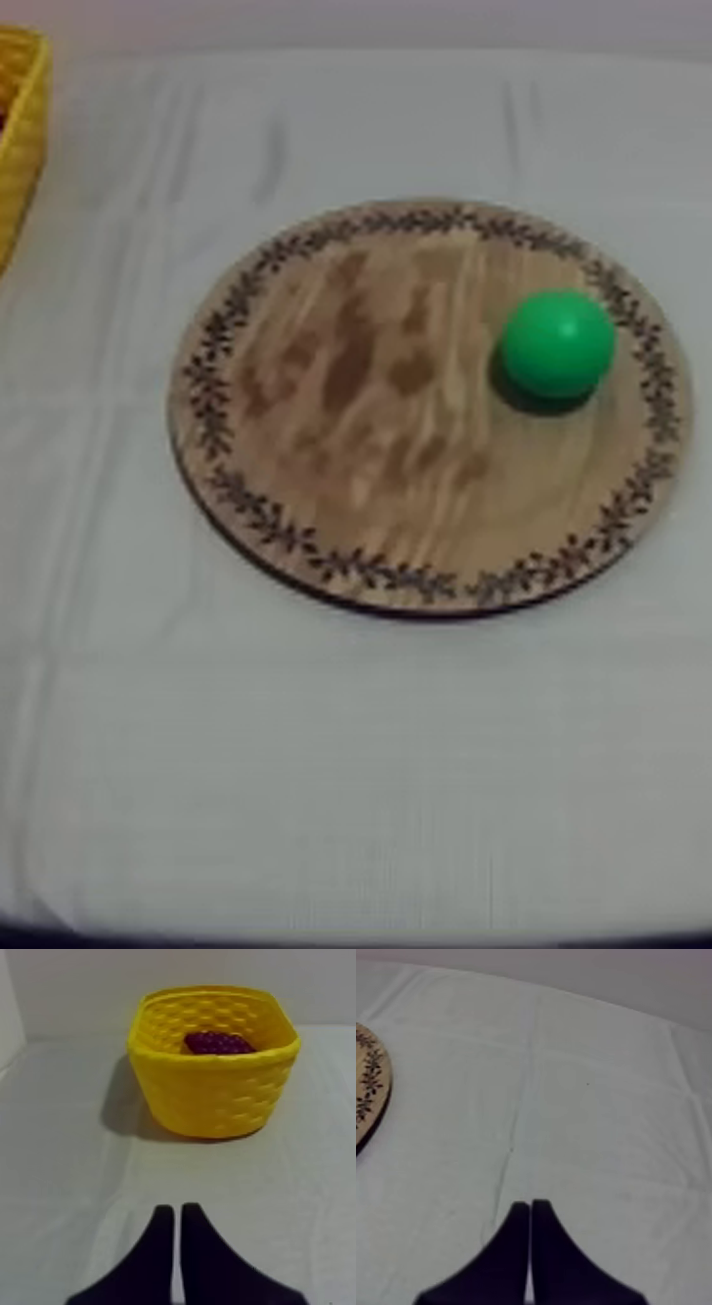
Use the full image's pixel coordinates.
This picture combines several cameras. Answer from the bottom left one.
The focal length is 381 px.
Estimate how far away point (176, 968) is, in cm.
64.2
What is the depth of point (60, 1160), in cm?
43.4
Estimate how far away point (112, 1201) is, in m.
0.38
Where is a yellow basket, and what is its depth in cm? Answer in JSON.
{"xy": [216, 1084], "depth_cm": 37.3}
